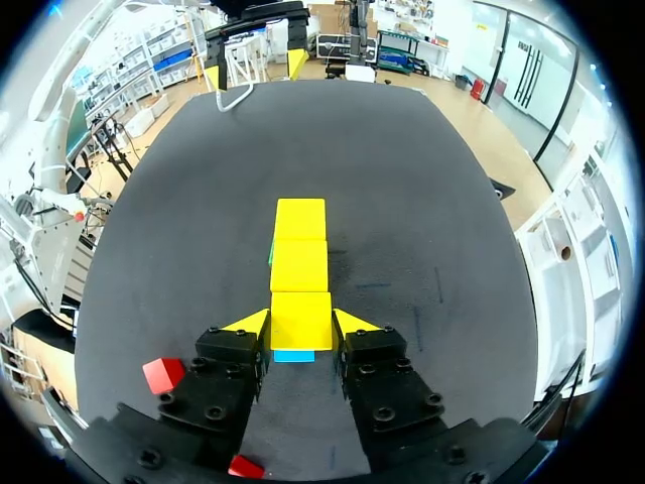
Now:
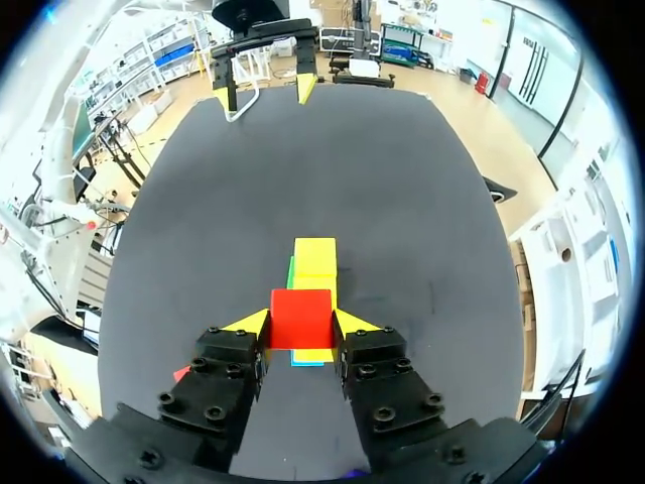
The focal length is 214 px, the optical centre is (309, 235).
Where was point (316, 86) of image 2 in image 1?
[311, 81]
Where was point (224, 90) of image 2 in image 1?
[215, 68]
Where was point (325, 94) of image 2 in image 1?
[319, 86]
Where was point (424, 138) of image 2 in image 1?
[421, 128]
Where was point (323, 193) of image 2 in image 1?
[315, 176]
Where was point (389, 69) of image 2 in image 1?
[385, 75]
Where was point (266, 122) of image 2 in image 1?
[259, 113]
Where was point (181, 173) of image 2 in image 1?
[170, 162]
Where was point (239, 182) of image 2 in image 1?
[227, 167]
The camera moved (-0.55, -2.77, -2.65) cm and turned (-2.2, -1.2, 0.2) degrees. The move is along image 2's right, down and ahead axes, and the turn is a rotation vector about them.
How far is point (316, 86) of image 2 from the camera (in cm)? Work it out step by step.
Match in image 1: (311, 81)
Lens distortion: too large to triangulate
Estimated depth ≈ 46.5 cm
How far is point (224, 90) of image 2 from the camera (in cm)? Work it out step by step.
Match in image 1: (215, 68)
Lens distortion: too large to triangulate
Estimated depth ≈ 20.2 cm
